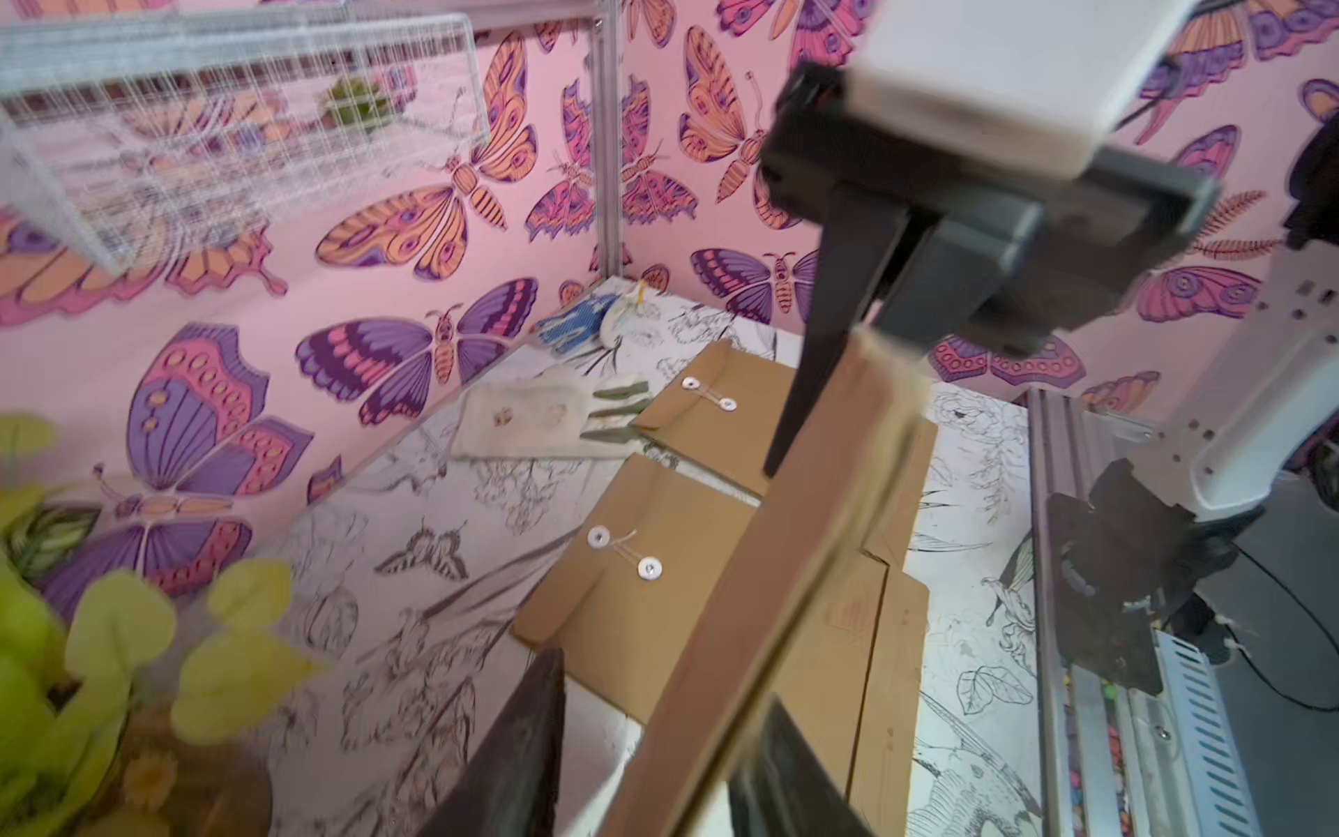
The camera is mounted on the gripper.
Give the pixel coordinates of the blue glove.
column 579, row 330

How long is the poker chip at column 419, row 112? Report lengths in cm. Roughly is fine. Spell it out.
Not found

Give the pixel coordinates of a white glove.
column 535, row 413

